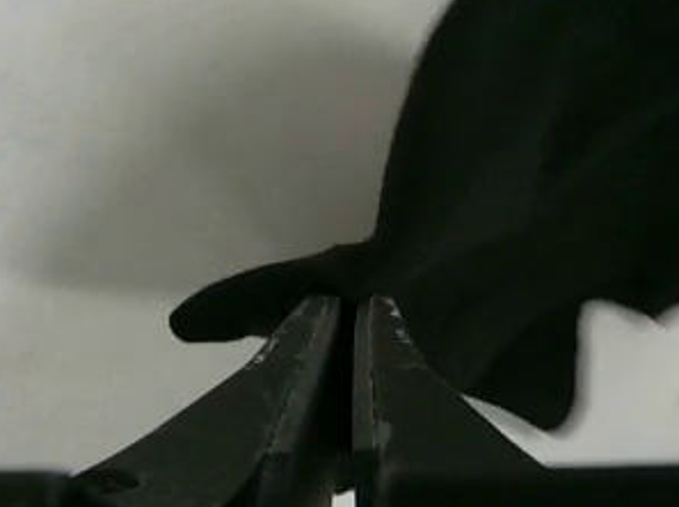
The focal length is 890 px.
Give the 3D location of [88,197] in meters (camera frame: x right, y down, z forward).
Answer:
(-0.084, -0.019, 0.301)

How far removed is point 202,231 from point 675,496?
0.989ft

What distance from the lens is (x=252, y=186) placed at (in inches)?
13.60

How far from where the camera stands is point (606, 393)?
0.467 metres

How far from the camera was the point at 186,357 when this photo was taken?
31.4cm

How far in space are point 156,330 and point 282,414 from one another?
0.728 feet

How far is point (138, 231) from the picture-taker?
12.24 inches

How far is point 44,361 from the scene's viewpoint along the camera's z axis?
11.13 inches

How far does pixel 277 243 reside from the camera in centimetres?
34.8

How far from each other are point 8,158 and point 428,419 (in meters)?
0.231

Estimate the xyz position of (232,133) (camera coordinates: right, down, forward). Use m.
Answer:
(-0.041, -0.046, 0.343)

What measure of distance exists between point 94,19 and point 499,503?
310 millimetres

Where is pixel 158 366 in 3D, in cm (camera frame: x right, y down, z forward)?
(-6.1, 3.8, 30.7)

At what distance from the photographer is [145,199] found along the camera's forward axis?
0.315 metres

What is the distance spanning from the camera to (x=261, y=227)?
1.130ft

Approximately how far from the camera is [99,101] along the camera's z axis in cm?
31.0
